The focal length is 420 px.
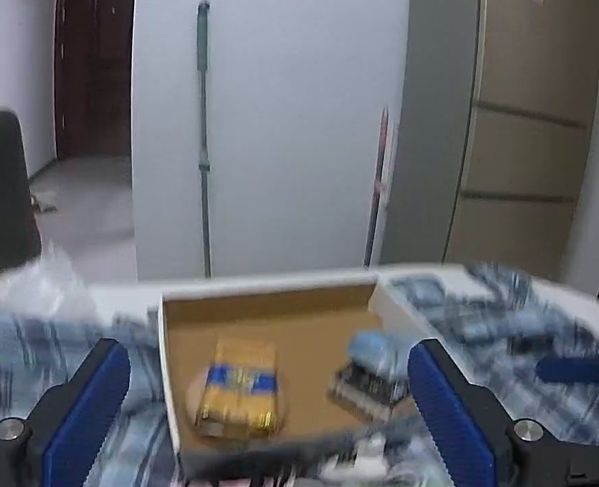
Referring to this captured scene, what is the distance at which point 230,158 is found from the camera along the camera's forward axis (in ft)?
4.60

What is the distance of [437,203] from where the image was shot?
123.9 centimetres

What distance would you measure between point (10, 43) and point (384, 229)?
2.91 metres

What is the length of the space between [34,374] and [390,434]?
11.06 inches

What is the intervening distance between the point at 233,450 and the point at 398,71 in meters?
1.44

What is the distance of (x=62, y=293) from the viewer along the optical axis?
367 millimetres

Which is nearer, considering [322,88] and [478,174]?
[478,174]

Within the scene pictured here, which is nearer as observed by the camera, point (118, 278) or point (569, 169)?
point (569, 169)

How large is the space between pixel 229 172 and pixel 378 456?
1.27 m

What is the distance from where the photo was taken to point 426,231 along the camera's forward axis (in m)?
1.31

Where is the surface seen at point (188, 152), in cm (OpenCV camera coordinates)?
(-37.4, -30.8, 136.5)

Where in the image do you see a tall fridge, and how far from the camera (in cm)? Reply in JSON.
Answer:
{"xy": [507, 77], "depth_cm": 97.2}

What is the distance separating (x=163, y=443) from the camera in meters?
0.28

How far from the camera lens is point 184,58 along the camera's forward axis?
4.052 feet

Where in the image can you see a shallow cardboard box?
(171,383)

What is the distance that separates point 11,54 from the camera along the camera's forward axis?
2337mm

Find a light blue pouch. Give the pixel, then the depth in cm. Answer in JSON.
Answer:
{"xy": [376, 349], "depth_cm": 33.7}

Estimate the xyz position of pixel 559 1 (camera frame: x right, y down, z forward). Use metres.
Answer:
(0.773, -0.688, 0.891)

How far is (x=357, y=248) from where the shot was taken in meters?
1.66

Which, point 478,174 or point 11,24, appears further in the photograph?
point 11,24
